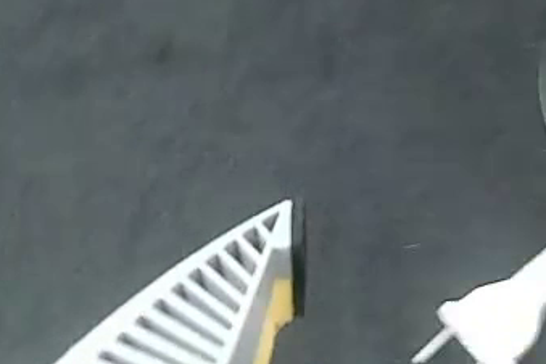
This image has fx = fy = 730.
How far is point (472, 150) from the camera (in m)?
0.231
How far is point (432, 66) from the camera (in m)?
0.245
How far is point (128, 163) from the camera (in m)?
0.256
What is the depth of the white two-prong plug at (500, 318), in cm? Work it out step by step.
Actual span ≈ 2.2 cm
Edge pixels: (467, 296), (534, 340)
Span in pixels = √((534 − 467)² + (340 − 296)²) = 80 px
Depth = focal length × actual span ÷ span in pixels = 730 × 2.2 ÷ 80 = 20.1 cm
